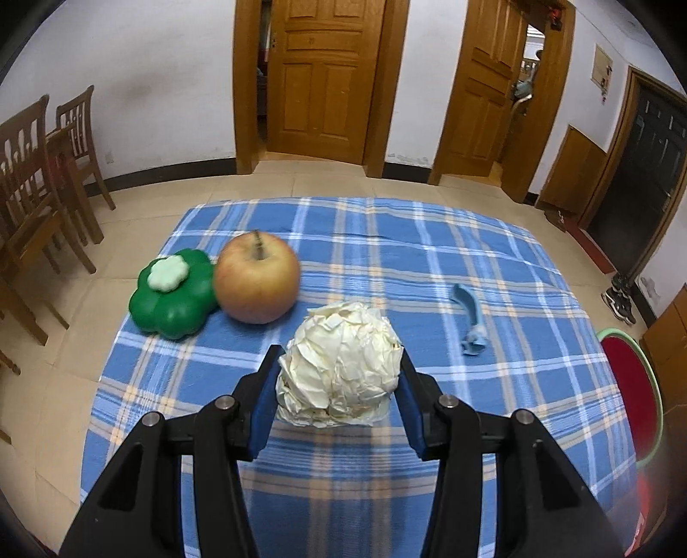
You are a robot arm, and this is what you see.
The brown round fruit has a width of 6.2cm.
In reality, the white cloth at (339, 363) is 4.5cm wide.
